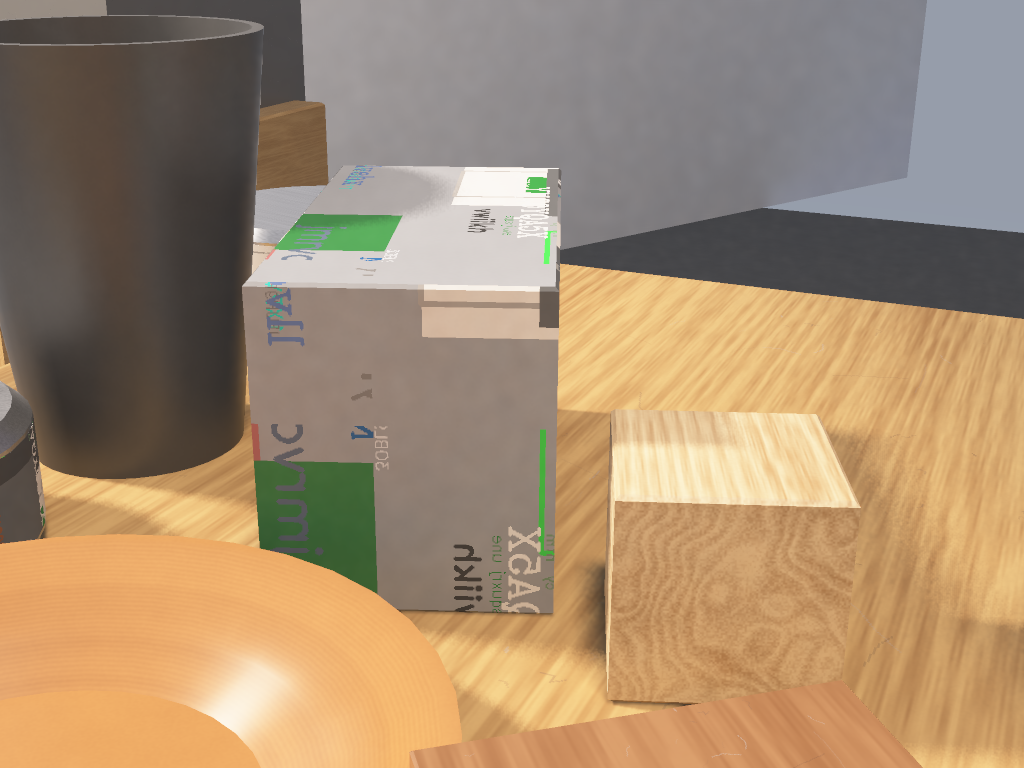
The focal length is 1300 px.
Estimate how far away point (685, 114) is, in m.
4.47
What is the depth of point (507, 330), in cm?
25.9
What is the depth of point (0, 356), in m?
1.49
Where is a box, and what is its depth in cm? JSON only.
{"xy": [413, 385], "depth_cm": 26.4}
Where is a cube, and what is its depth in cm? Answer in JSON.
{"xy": [725, 555], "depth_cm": 23.8}
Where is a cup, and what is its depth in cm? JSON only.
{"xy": [128, 234], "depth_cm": 31.8}
